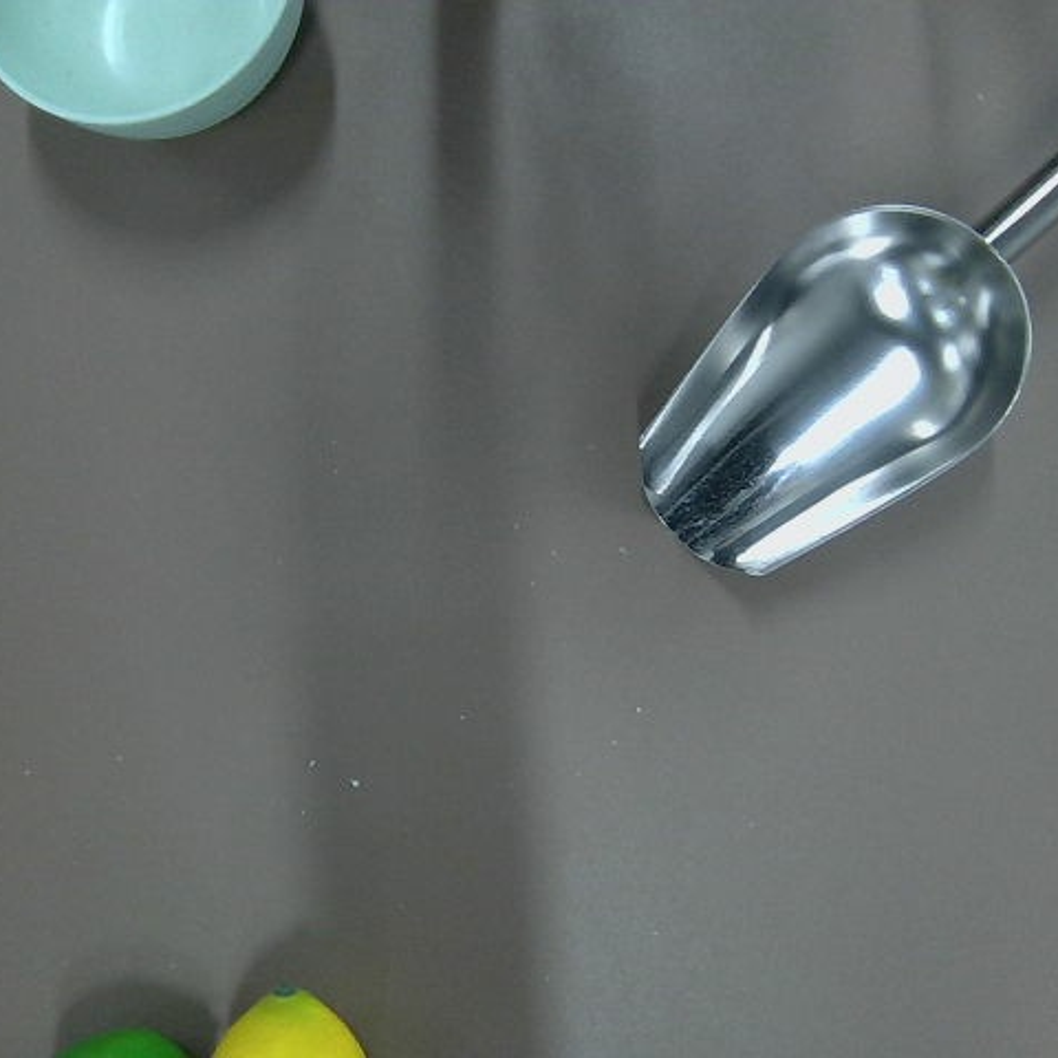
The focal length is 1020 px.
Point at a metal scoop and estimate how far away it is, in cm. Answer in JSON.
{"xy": [869, 364], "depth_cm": 37.9}
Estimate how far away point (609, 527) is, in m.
0.408
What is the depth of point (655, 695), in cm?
40.4
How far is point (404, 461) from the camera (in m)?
0.418
